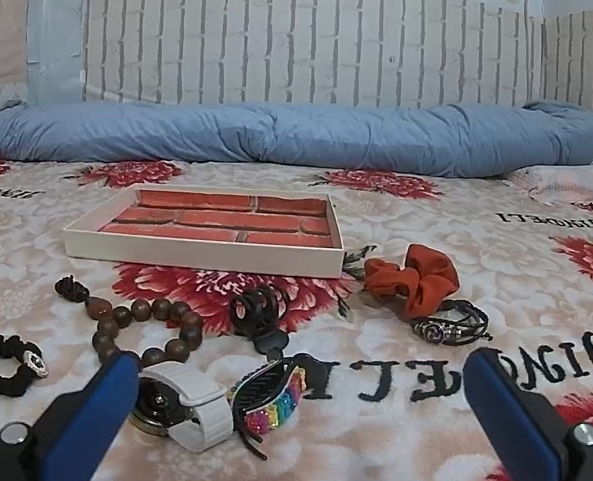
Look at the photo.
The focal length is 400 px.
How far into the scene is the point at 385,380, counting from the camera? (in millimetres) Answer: 269 mm
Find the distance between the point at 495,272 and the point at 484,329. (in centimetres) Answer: 15.9 cm
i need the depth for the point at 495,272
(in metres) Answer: 0.440 m
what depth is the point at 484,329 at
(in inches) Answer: 12.1 in
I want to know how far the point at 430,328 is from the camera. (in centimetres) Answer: 31.9 cm
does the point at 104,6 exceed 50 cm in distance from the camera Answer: yes
